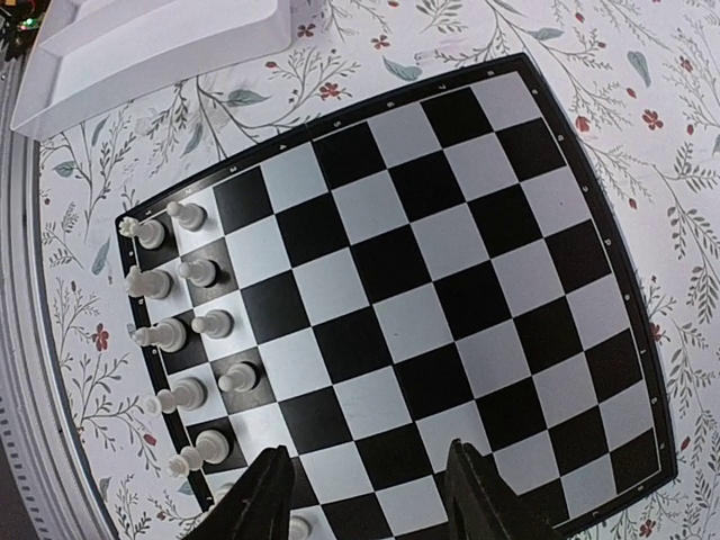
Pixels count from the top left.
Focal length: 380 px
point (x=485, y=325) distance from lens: 18.1 cm.
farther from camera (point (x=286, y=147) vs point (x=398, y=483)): Point (x=286, y=147).
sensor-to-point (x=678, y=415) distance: 17.4 cm.
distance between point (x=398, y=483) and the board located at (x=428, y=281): 10.6 cm.
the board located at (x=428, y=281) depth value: 18.7 cm.
